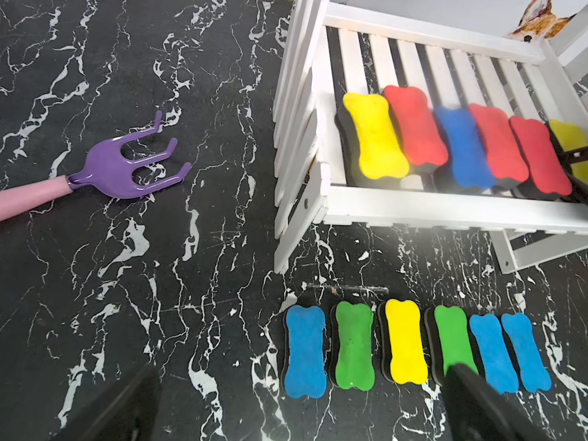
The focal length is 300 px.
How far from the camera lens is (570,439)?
0.308m

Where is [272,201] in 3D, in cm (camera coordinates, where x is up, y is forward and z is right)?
(2.1, 34.5, -2.4)

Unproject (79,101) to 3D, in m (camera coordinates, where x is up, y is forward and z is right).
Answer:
(0.128, 0.347, -0.243)

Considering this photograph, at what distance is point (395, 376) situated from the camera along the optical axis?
280 millimetres

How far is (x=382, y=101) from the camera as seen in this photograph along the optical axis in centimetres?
22.5

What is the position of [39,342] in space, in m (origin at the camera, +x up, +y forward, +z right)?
(-0.092, 0.256, -0.206)

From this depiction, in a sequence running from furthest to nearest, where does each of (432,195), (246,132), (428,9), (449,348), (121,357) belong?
(428,9) → (246,132) → (449,348) → (121,357) → (432,195)

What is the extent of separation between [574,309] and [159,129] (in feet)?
1.789

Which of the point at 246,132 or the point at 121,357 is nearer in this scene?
the point at 121,357

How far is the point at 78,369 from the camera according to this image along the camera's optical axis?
0.832 ft

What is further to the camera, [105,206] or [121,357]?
[105,206]

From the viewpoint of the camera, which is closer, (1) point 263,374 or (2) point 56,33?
(1) point 263,374

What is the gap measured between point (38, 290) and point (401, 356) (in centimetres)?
32.9

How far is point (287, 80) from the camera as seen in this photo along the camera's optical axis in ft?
0.972

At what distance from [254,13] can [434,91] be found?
12.86 inches

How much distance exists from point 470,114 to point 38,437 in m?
0.406

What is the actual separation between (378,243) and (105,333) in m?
0.280

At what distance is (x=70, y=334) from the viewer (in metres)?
0.261

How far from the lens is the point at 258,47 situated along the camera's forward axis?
0.436 m

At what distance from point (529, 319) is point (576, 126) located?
20.9 centimetres

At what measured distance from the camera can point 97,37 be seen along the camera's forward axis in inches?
15.24

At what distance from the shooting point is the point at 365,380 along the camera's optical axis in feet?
0.893

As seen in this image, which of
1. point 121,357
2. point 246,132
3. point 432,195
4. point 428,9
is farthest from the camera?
point 428,9
